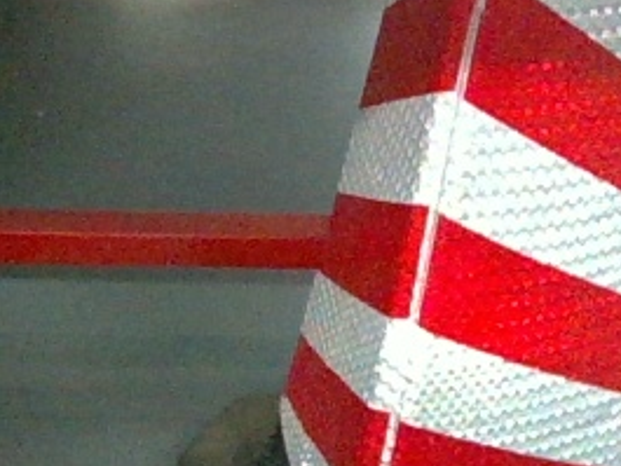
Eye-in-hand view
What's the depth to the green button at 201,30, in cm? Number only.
no green button visible

How far into the scene is the red-and-white striped traffic cone at 497,200, counting from the camera, in cm? Number only.
49.5

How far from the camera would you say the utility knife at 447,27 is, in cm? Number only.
not in the image

